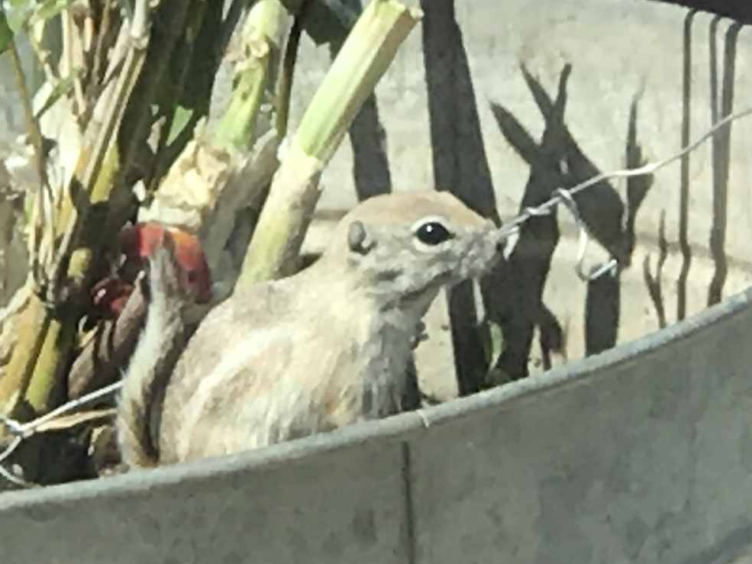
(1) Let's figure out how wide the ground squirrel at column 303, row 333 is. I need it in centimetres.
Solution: 5.8 centimetres
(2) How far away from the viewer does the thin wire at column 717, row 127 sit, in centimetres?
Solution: About 116.2 centimetres.
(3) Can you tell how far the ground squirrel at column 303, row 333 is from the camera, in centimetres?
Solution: 109.6 centimetres from the camera.
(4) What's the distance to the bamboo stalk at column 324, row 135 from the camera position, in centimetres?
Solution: It's roughly 120.7 centimetres from the lens.
